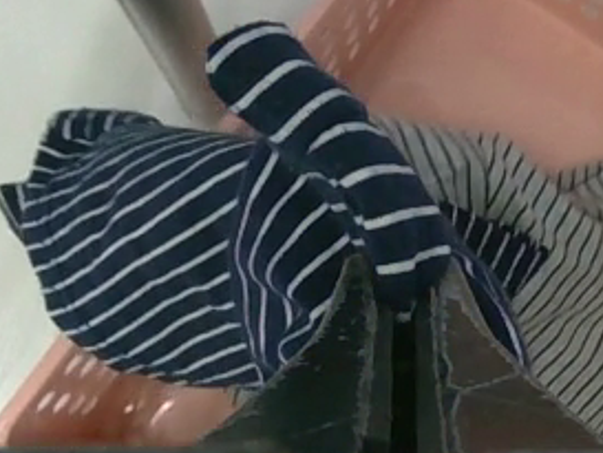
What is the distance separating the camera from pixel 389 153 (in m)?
0.129

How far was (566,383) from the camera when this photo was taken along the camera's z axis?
35.5 cm

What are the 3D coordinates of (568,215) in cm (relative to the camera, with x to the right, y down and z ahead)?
(10.4, -0.4, 36.3)

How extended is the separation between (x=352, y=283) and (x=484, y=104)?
307 mm

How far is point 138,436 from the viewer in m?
0.401

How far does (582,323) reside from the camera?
1.176 ft

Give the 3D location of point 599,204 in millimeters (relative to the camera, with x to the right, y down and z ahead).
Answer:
(125, -9, 388)

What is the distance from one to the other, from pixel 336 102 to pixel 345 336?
3.8cm

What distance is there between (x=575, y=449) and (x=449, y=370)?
0.022 m

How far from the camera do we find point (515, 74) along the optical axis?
42.1 centimetres

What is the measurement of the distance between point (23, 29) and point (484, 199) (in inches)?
8.88

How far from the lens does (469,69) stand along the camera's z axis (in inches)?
16.63

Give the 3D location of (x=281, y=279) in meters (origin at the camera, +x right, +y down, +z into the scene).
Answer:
(-0.003, 0.009, 0.161)

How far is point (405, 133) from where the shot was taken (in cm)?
33.4

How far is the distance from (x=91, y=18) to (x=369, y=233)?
341 millimetres

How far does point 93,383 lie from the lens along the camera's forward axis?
36.9 centimetres

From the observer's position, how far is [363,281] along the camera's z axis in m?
0.127
